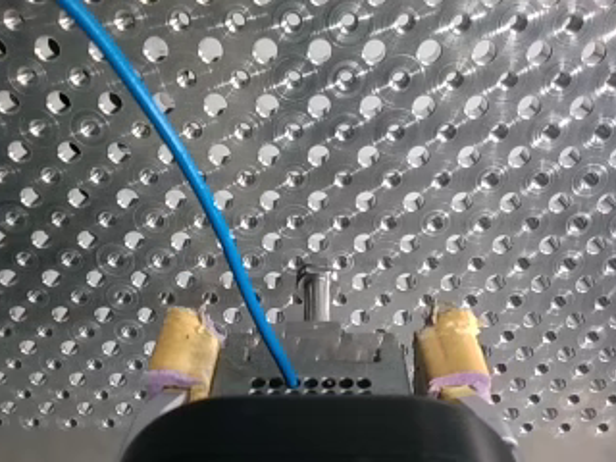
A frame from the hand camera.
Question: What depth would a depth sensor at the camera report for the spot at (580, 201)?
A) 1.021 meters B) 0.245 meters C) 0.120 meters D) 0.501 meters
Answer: B

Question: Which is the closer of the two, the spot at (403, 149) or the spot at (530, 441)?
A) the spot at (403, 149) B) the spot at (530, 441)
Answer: A

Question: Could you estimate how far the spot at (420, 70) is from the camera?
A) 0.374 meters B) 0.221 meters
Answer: B

